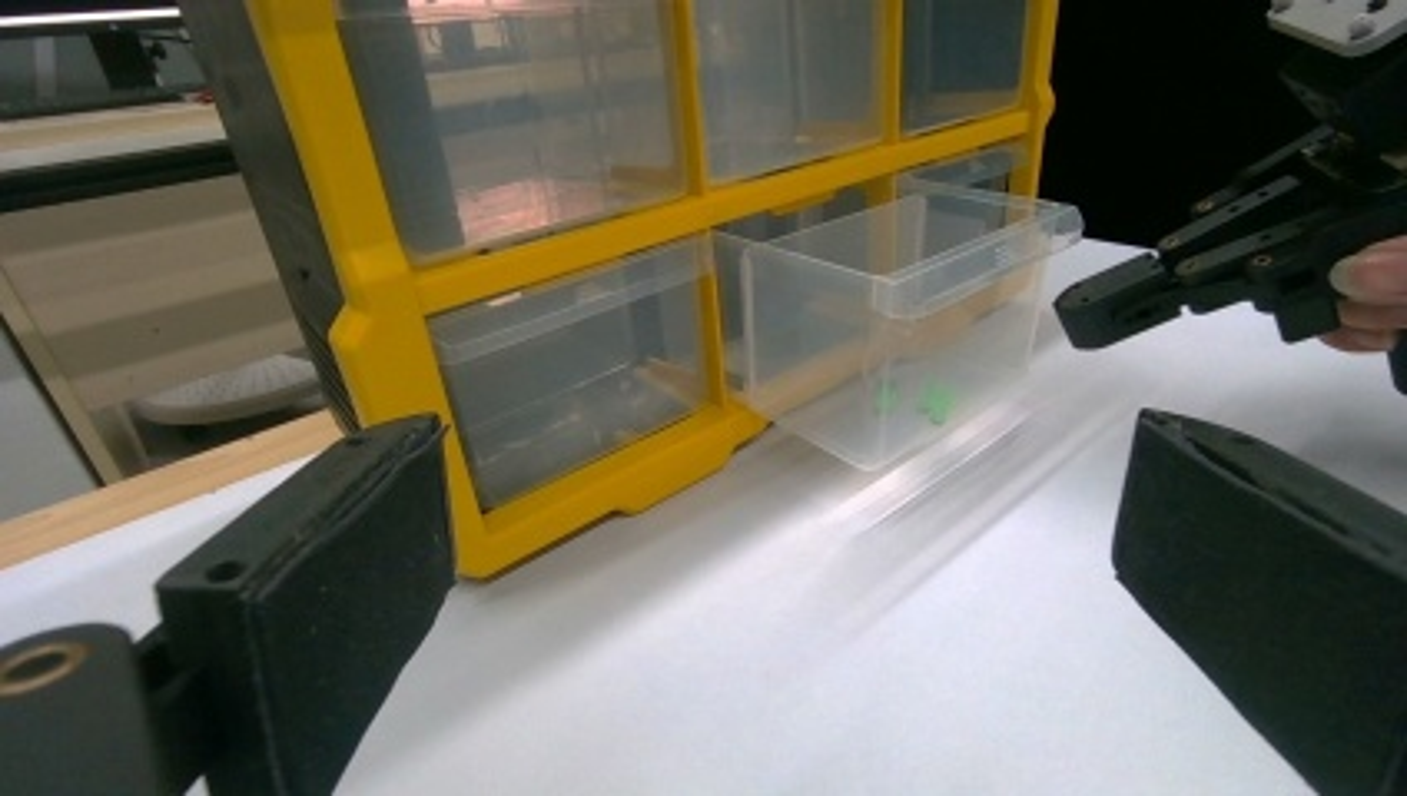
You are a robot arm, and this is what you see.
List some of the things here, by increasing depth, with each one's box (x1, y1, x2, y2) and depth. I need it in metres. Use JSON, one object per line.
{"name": "yellow drawer cabinet", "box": [183, 0, 1055, 577], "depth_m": 0.240}
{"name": "small green object", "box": [873, 378, 899, 415], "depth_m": 0.266}
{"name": "small green object", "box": [919, 381, 952, 425], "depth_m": 0.292}

